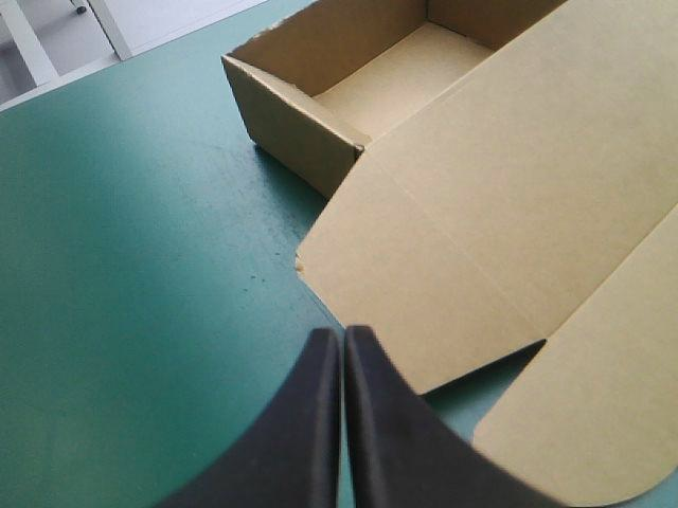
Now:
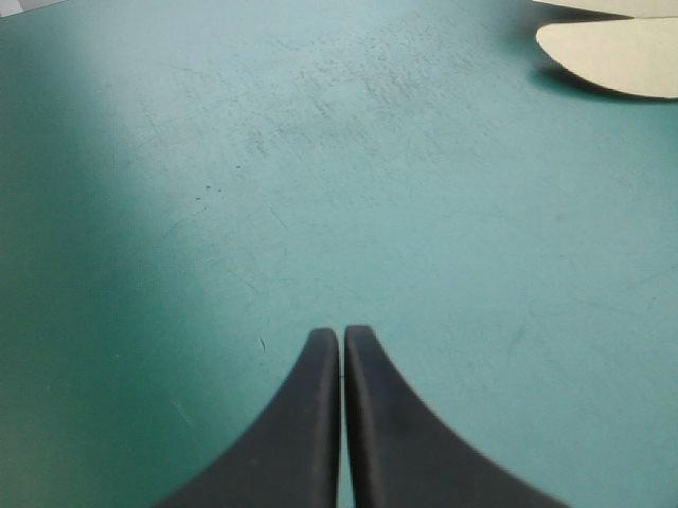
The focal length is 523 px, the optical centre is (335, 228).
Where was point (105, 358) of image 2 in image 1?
[187, 461]
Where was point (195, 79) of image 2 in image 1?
[226, 159]
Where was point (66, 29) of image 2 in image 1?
[99, 107]
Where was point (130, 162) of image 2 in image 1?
[180, 255]
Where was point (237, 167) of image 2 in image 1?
[277, 255]
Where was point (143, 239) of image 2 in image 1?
[203, 338]
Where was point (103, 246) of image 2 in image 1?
[168, 347]
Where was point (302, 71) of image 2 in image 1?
hidden
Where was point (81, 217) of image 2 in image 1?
[145, 318]
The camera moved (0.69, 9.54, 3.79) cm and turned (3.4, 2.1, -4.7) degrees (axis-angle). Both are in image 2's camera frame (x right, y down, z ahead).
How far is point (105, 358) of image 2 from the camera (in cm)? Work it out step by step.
Match in image 1: (187, 461)
Lens distortion: small
Without the rotation = (187, 461) rotated by (-3.4, -2.1, 4.7) degrees = (141, 488)
Disparity in y = 488 - 358 = 130 px
Pixels from centre = 488 - 228 = 260 px
Depth = (focal length × move down - pixels from centre × move ahead) / disparity = (523 × 9.54 - 260 × 3.79) / 130 = (4989.42 - 985.4) / 130 = 4004.02 / 130 = 30.8 cm
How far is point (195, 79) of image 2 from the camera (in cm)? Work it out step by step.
Match in image 1: (226, 159)
Lens distortion: small
Without the rotation = (226, 159) rotated by (-3.4, -2.1, 4.7) degrees = (211, 180)
Disparity in y = 180 - 79 = 101 px
Pixels from centre = 180 - 228 = -48 px
Depth = (focal length × move down - pixels from centre × move ahead) / disparity = (523 × 9.54 - (-48) × 3.79) / 101 = (4989.42 - (-181.92)) / 101 = 5171.34 / 101 = 51.2 cm
